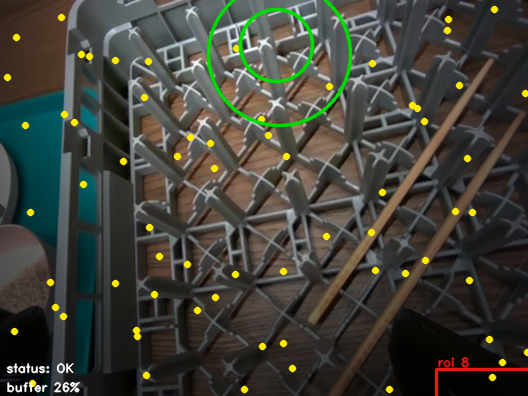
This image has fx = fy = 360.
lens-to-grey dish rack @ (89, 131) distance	30.4 cm
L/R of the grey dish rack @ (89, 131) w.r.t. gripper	Left
